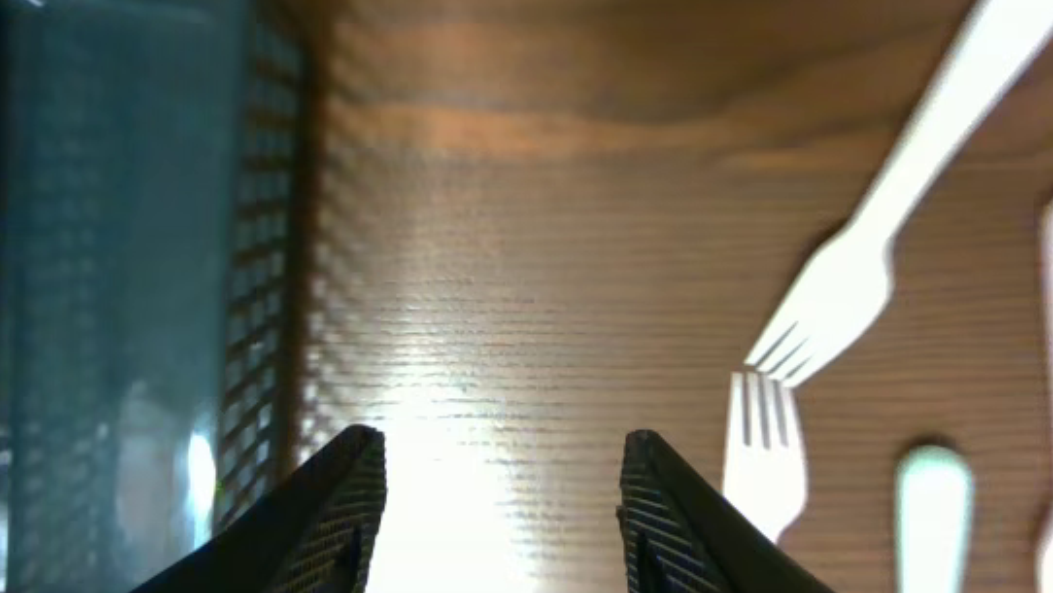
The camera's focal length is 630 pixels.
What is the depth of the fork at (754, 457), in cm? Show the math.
Real size: about 2.8 cm
Edge pixels: (725, 457), (805, 457)
Size in the image = 805 - 725 = 80 px
Depth = focal length * real size / size in the image = 630 * 2.8 / 80 = 22.1 cm
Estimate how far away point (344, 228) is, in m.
0.218
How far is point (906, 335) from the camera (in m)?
0.214
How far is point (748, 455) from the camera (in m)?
0.221
